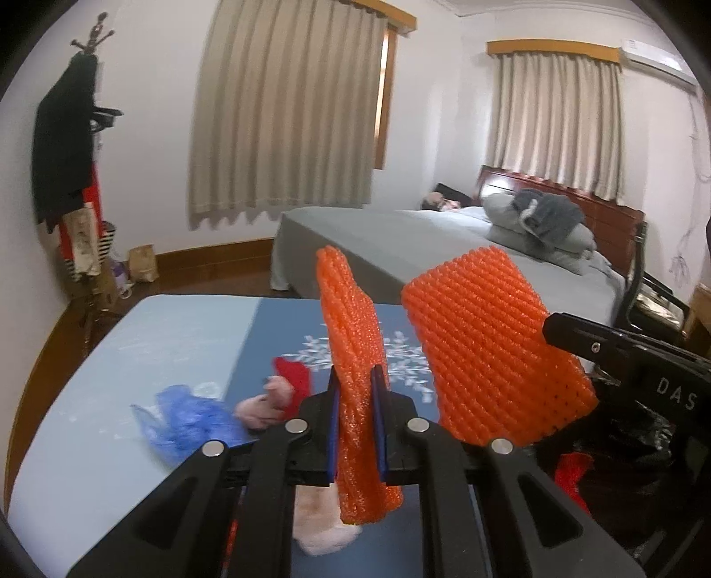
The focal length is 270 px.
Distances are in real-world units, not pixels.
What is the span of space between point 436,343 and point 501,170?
282.6 centimetres

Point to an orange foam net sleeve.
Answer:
(353,338)

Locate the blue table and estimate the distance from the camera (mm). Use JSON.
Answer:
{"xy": [169, 338], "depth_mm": 347}

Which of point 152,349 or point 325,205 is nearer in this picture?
point 152,349

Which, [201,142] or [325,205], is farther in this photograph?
[325,205]

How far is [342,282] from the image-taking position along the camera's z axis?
0.426ft

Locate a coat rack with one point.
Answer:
[76, 178]

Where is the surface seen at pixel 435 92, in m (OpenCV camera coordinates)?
(0.890, -2.340, 2.261)

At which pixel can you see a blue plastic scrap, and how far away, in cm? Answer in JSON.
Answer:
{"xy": [187, 423], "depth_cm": 16.2}

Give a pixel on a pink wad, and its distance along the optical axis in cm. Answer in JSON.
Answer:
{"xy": [262, 405], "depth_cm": 23.5}

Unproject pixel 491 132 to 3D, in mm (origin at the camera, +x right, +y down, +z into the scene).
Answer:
(1383, -1744, 2121)

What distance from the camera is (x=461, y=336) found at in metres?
0.170

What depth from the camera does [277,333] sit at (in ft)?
1.305

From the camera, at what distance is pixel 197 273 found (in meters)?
1.813

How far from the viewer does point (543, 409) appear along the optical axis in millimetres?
120

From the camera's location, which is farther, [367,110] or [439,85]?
[439,85]

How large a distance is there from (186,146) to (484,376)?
214.9 cm

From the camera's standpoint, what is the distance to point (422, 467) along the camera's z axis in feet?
0.209

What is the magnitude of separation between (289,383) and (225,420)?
87 millimetres

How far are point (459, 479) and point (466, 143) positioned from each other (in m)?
3.315

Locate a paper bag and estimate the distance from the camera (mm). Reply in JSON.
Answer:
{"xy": [142, 262], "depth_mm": 1492}

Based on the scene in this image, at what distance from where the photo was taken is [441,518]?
43 millimetres

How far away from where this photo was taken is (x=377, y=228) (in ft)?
4.284
